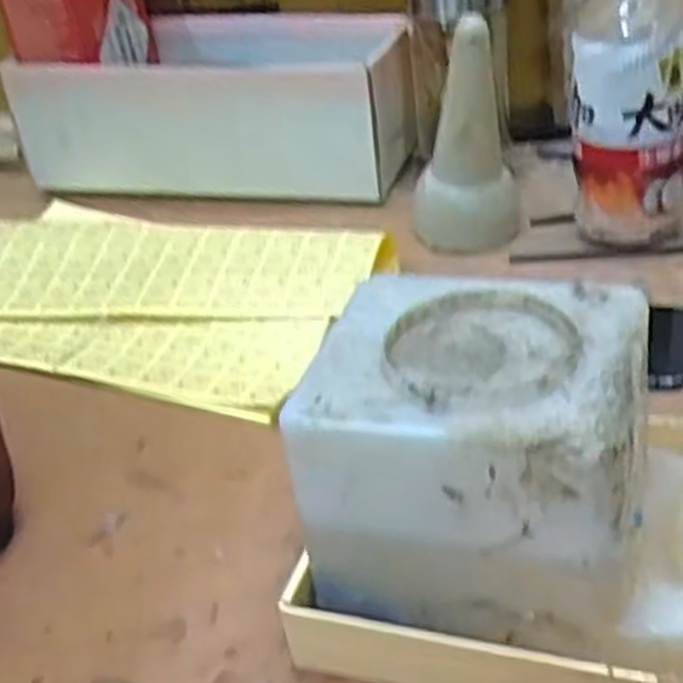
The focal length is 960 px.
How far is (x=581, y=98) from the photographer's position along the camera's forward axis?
560 millimetres

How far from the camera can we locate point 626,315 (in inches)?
13.32

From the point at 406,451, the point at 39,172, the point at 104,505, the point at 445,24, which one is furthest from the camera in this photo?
the point at 39,172

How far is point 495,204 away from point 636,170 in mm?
98

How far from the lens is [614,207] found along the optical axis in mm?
578

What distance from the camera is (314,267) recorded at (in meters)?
0.57

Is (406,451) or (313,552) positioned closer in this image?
(406,451)

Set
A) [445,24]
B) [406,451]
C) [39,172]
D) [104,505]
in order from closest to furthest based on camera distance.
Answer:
1. [406,451]
2. [104,505]
3. [445,24]
4. [39,172]

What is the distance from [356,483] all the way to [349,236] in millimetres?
287

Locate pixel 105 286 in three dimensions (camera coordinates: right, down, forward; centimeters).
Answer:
(-14.7, -3.4, 61.3)

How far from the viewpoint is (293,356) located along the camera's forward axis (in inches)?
21.06

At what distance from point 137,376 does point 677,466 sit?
0.996 ft

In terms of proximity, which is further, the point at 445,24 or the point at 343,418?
the point at 445,24

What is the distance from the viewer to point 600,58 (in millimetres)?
537

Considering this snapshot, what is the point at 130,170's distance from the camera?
727 millimetres

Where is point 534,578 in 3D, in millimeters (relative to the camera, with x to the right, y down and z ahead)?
(65, 80, 318)

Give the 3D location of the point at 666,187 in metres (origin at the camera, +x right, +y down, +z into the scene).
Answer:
(0.194, -0.092, 0.567)

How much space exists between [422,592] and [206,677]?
0.10 meters

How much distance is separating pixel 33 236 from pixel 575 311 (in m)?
0.43

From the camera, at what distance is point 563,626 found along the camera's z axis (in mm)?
325

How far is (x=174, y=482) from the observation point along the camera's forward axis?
0.47m

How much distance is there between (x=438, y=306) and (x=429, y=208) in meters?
0.26
